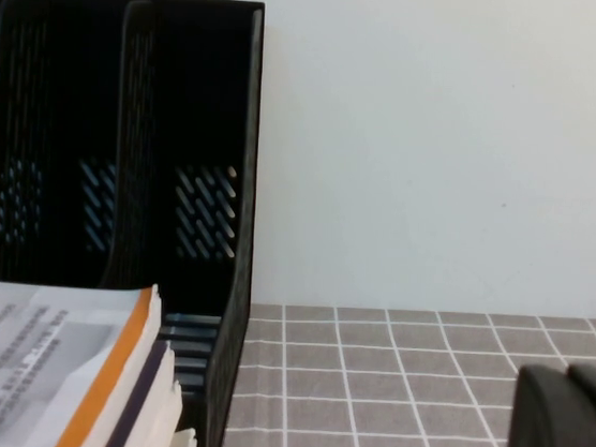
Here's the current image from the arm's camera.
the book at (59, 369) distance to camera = 23.5 cm.
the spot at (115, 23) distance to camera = 49.3 cm.
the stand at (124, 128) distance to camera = 44.3 cm.
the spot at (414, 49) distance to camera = 53.9 cm.
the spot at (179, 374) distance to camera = 49.6 cm.
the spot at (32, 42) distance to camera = 47.2 cm.
